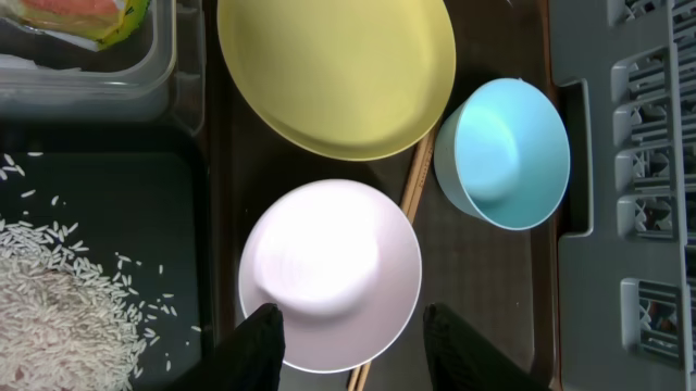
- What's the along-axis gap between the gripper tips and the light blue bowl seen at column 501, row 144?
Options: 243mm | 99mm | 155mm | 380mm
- 243mm
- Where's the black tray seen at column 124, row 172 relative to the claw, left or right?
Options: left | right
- left
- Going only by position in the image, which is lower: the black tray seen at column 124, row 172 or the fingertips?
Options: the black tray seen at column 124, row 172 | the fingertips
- the fingertips
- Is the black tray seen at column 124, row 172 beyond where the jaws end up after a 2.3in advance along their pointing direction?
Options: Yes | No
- Yes
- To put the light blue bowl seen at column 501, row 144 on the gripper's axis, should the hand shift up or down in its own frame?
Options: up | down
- down
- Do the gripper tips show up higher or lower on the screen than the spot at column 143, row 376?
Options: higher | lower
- higher
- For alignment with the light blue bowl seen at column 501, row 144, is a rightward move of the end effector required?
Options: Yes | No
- Yes
